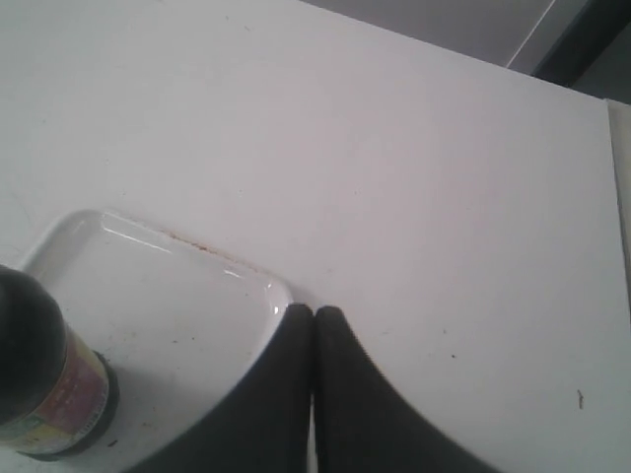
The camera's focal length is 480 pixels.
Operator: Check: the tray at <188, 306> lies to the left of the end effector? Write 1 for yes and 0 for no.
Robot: 1
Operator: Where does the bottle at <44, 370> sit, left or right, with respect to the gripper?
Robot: Left.
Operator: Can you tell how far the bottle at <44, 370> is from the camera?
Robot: About 19.5 centimeters.
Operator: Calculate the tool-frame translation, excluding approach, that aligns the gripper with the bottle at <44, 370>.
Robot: Left: 10.6 centimeters and down: 5.4 centimeters.
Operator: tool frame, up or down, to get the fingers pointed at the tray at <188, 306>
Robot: Down.
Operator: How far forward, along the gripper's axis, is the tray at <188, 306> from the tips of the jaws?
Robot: About 21.5 centimeters.
